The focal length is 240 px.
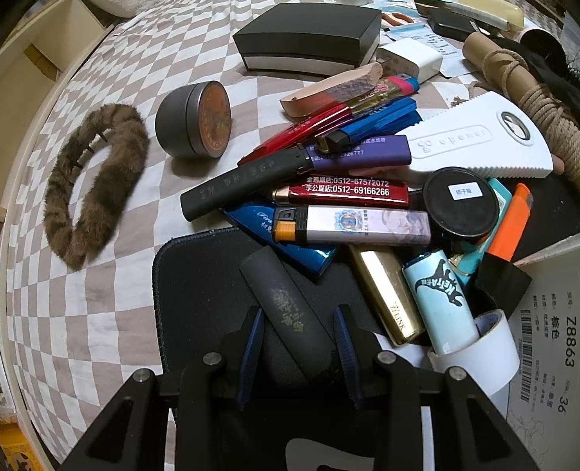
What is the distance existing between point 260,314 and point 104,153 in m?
0.231

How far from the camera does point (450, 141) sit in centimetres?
12.2

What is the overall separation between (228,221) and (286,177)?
43 mm

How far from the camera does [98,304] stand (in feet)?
0.428

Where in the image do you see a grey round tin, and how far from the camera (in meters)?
(194, 121), 0.121 meters

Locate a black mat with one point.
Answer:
[197,281]

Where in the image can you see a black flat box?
(311, 38)

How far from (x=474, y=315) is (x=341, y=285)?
79 millimetres

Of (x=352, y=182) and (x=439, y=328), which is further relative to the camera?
(x=352, y=182)

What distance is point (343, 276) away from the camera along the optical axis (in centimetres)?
12.0

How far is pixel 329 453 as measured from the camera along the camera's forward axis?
8.5 centimetres

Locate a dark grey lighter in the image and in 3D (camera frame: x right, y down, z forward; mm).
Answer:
[288, 305], at (-1, 32, 109)

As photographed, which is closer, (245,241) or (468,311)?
(468,311)

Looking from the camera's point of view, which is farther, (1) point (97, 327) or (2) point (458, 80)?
(2) point (458, 80)

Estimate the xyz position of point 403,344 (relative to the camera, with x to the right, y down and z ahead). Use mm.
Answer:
(58, 55, 103)

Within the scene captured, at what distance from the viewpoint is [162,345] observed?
0.117 meters

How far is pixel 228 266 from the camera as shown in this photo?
12.9 cm

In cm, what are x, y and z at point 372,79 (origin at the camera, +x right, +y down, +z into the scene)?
(5.9, -11.6, 14.2)

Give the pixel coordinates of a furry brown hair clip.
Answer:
(92, 179)

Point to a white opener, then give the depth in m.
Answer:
[476,140], 0.117 m

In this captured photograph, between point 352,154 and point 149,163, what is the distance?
0.507ft

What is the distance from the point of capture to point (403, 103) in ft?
0.427

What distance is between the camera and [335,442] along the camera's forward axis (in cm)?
8.8
